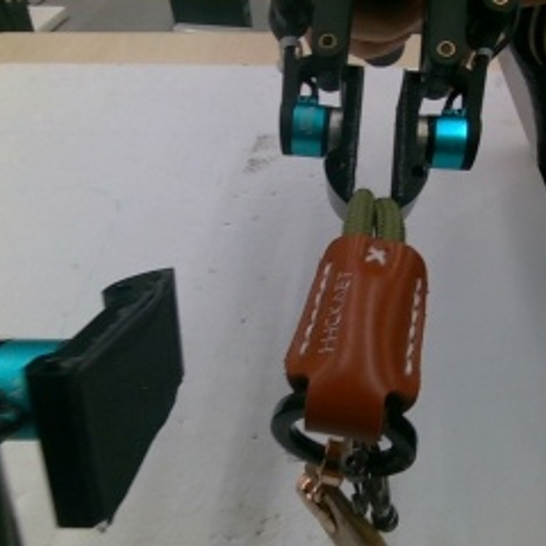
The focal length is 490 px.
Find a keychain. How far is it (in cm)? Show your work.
Position in the image: (351, 362)
Edges: (284, 361), (418, 371)
Apparent span = sqrt((418 - 284)^2 + (371 - 361)^2) = 134 px
Actual span: about 2.3 cm
Depth = focal length * actual span / apparent span = 490 * 2.3 / 134 = 8.4 cm
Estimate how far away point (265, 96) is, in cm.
45.4
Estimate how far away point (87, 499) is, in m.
0.068
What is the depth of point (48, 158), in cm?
39.2
